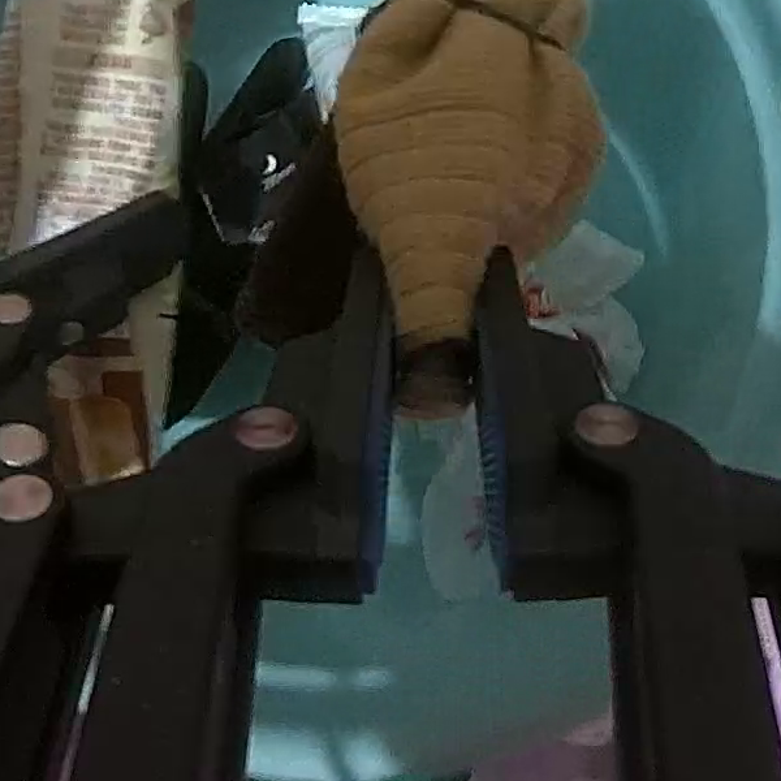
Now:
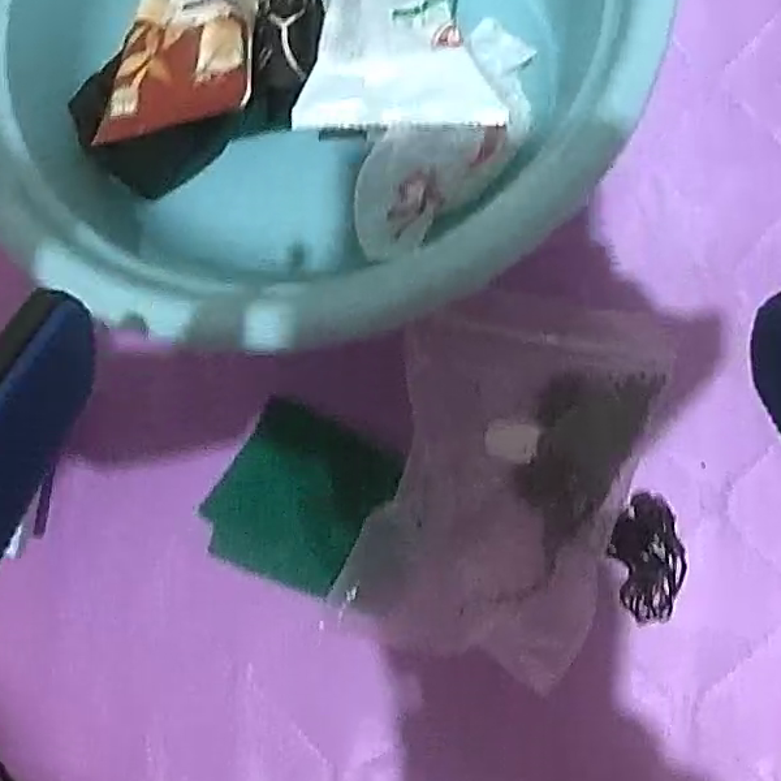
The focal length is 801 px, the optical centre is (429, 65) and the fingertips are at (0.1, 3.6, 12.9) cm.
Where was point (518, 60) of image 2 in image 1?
[620, 278]
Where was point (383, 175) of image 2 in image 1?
[461, 488]
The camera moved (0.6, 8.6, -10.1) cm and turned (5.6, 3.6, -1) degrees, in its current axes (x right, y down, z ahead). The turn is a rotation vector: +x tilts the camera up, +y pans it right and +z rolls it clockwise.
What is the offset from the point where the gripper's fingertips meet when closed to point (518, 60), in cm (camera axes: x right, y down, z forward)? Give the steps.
Match in image 1: (620, 278)
Lens distortion: small
Without the rotation = (620, 278) rotated by (-5.6, -3.6, 1) degrees = (568, 364)
Disparity in y = 364 - 60 = 304 px
Pixels from centre = 364 - 65 = 299 px
Depth = (focal length × move down - pixels from centre × move ahead) / disparity = (801 × 8.6 - 299 × (-10.1)) / 304 = (6888.6 - (-3019.9)) / 304 = 9908.5 / 304 = 32.6 cm
Right of the camera = (x - centre x) × depth / focal length = (518 - 429) × 32.6 / 801 = 3.6 cm
Down from the camera = (y - centre y) × depth / focal length = (60 - 65) × 32.6 / 801 = -0.2 cm
From the fingertips = (right, down, depth) - fingertips = (3.6, -0.2, 32.6) - (0.1, 3.6, 12.9) = (3.5, -3.8, 19.7) cm
If I closed now, would that point be between the fingertips? no
